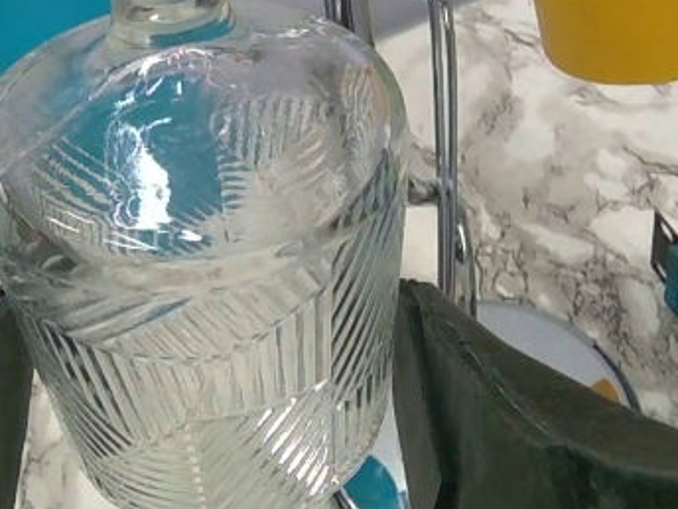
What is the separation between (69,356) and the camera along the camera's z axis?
4.23 inches

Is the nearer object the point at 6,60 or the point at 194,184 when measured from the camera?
the point at 194,184

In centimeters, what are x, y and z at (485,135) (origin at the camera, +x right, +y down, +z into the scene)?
(9.5, -7.8, 51.3)

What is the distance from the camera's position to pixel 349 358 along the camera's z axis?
120mm

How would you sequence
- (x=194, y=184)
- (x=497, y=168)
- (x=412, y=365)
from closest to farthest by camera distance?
(x=194, y=184) → (x=412, y=365) → (x=497, y=168)

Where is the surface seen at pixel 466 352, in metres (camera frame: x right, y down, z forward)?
(0.018, 0.013, 0.112)

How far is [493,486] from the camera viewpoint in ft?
0.336

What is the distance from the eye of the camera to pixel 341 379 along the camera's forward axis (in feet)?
0.398

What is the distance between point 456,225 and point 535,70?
0.318 meters

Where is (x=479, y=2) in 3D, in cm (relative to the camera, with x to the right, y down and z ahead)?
(11.1, -20.0, 61.4)

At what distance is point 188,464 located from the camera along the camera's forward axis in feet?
0.396

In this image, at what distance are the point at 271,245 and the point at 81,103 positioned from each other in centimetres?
3.1

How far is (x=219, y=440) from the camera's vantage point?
118 millimetres

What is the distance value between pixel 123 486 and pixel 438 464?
5.2 cm

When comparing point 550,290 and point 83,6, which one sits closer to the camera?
point 83,6

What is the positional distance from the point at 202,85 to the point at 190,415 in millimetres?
48

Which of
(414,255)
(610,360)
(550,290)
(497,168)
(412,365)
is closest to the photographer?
(412,365)

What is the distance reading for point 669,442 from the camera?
0.259ft

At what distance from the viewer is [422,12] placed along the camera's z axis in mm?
652

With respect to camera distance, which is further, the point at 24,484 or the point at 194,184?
the point at 24,484

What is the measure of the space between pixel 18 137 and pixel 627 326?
14.14 inches

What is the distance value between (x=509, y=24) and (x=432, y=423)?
1.681ft

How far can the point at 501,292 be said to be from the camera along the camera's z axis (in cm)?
43.1
